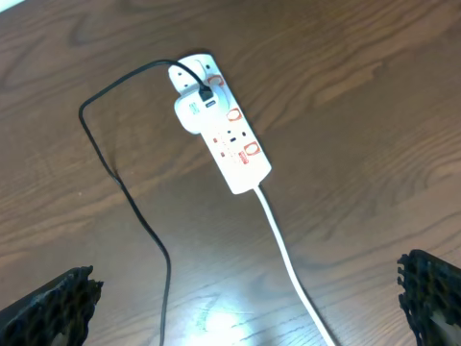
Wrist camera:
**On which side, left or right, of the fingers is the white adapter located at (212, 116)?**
left

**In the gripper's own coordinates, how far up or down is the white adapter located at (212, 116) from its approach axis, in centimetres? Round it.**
3 down

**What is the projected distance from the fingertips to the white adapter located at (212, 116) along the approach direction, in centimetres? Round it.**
33

